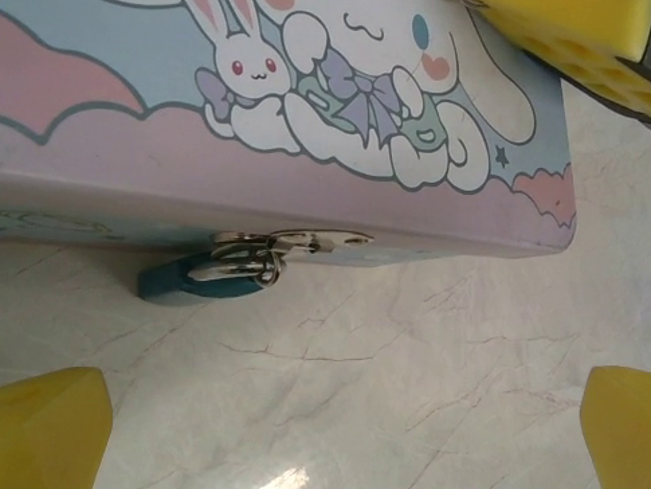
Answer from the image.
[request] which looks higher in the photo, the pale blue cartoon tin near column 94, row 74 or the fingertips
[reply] In the photo, the pale blue cartoon tin near column 94, row 74 appears higher than the fingertips.
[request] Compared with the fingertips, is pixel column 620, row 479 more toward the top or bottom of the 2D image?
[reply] Pixel column 620, row 479 is closer to the bottom edge than the fingertips.
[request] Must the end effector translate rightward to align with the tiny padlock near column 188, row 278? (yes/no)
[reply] no
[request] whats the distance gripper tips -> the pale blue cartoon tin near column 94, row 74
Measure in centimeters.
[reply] It's 6.5 centimeters.
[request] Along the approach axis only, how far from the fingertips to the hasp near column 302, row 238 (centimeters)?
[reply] Looks like 2.2 centimeters.
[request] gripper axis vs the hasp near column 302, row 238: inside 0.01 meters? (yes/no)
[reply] no
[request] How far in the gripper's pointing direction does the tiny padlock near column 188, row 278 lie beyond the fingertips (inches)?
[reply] 1.4 inches along the approach axis.
